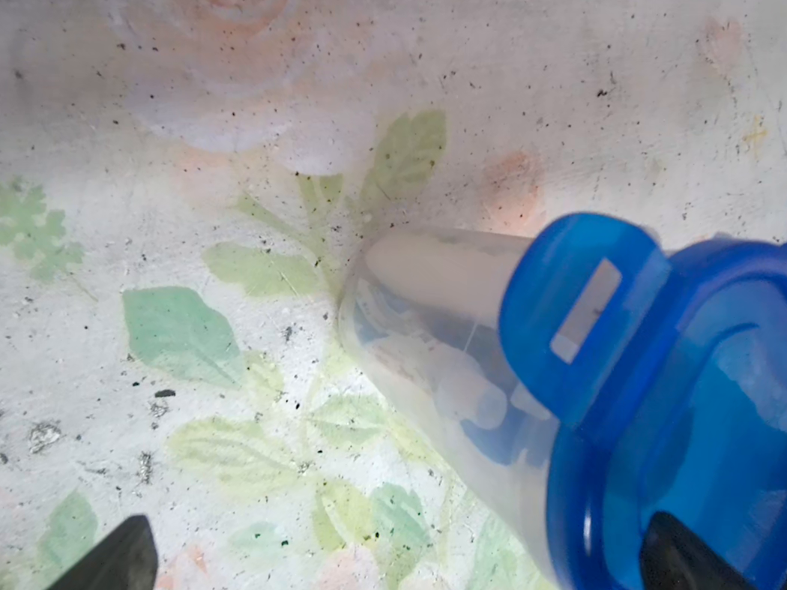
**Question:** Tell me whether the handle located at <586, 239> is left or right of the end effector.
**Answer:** Right

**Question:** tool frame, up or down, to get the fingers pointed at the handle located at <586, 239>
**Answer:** Up

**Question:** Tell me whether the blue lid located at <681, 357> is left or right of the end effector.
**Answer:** Right

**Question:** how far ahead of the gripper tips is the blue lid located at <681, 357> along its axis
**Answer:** About 1.5 centimetres

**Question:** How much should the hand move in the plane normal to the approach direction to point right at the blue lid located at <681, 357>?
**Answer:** 5.2 centimetres to the right; 3.0 centimetres up

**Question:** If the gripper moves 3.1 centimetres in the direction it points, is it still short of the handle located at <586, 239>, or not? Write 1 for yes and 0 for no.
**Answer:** 0

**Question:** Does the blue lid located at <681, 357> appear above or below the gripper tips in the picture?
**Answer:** Above

